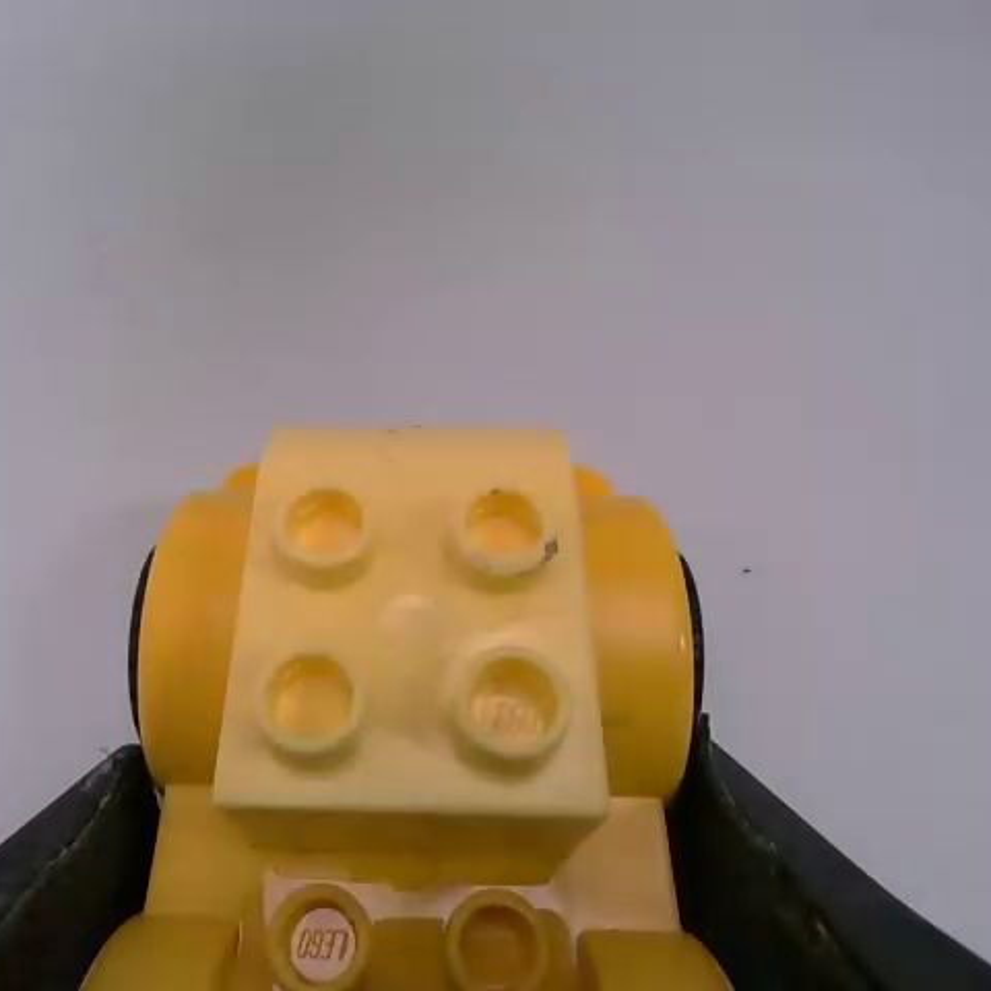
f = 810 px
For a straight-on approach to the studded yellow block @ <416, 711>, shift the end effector 0.1 inches right and 1.0 inches up.
